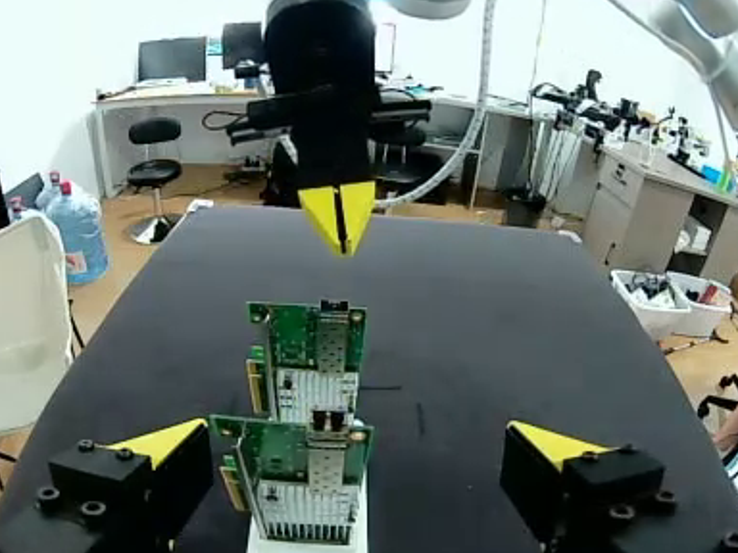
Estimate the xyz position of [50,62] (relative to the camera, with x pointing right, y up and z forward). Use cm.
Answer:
(-183.0, 125.9, 155.0)

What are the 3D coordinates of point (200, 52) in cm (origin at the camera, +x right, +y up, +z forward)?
(-123.1, 166.8, 248.1)

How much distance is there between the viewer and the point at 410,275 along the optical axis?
52.7 centimetres

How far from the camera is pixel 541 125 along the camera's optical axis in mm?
2426

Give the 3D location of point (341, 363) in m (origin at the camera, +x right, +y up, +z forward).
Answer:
(-0.016, -0.050, 0.228)

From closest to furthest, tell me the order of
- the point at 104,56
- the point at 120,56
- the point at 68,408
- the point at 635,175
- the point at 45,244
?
the point at 68,408, the point at 45,244, the point at 635,175, the point at 104,56, the point at 120,56

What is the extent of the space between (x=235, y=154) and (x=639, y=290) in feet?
9.16

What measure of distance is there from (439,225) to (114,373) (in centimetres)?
52.3

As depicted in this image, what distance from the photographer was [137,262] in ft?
6.02

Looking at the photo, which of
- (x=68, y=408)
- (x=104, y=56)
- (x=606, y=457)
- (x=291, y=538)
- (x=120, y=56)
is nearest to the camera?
(x=606, y=457)

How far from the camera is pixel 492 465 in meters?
0.30

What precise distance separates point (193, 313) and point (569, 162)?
238.3cm

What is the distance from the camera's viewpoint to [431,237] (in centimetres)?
62.3

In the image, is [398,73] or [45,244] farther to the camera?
[398,73]

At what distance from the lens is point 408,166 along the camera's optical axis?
2.26 m

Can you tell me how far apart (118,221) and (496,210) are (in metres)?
2.54

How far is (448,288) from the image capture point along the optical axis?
1.668 feet

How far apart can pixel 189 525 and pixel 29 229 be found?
1002 mm

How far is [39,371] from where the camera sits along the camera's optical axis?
0.77 m

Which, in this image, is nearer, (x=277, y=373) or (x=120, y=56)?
(x=277, y=373)

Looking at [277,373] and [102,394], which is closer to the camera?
[277,373]

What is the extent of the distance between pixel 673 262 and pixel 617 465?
245.4 cm

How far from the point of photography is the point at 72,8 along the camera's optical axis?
154.0cm
